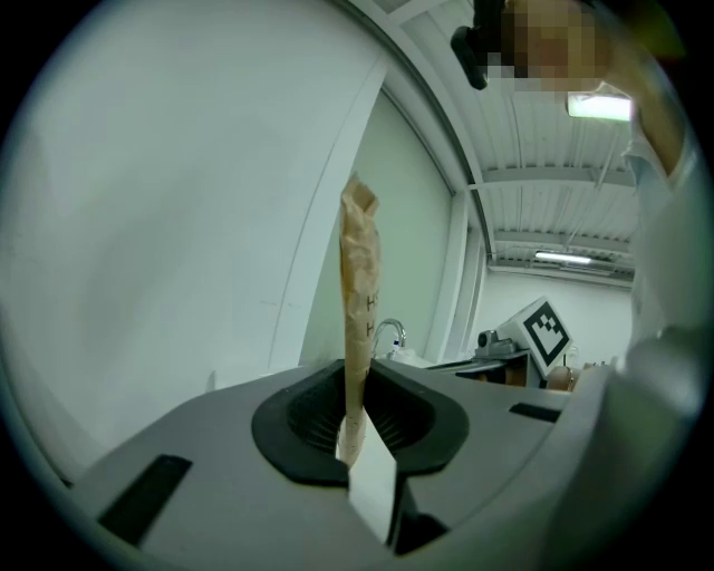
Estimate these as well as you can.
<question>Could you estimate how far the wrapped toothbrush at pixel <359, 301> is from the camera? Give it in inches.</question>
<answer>Close to 3.2 in.</answer>
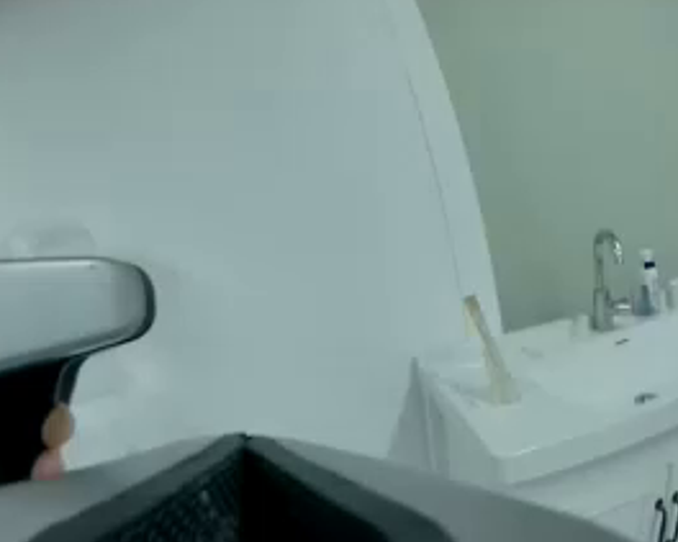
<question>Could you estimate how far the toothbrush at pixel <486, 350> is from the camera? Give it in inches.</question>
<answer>Close to 29.4 in.</answer>
